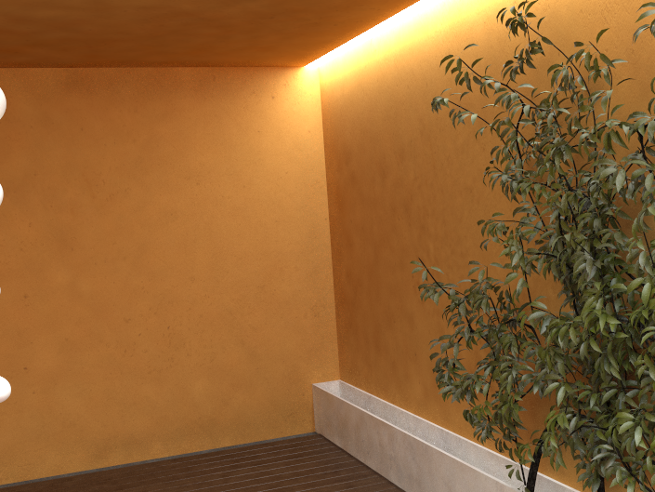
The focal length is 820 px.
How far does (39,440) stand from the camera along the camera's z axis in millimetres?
6064

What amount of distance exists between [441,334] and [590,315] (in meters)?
2.19

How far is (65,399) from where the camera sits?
612 centimetres

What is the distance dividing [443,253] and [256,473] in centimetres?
211

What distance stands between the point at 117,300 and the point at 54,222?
2.43 ft

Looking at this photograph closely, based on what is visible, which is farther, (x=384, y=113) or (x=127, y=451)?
(x=127, y=451)

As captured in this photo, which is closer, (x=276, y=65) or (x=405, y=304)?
(x=405, y=304)

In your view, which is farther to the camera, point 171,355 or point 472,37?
point 171,355

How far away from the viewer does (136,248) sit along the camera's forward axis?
20.6 ft

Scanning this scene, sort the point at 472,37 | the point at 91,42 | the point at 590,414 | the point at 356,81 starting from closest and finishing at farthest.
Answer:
the point at 590,414 < the point at 472,37 < the point at 91,42 < the point at 356,81

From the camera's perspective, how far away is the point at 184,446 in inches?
254

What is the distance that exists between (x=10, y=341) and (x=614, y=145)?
14.6ft

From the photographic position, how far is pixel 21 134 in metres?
5.99

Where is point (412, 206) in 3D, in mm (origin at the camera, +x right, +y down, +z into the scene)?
(557, -254, 5371)

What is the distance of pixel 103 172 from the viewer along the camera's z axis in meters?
6.19

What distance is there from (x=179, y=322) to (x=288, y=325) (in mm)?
891

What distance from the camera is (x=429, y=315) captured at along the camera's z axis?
17.3ft

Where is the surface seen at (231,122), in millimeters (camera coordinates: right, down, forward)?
(-758, -978, 6532)

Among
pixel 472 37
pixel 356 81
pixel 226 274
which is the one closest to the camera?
pixel 472 37

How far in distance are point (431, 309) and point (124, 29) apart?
2.56 metres

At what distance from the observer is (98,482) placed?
5844 mm

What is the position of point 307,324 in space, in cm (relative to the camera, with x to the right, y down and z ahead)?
(-16, 64, 679)

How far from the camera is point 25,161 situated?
600 cm
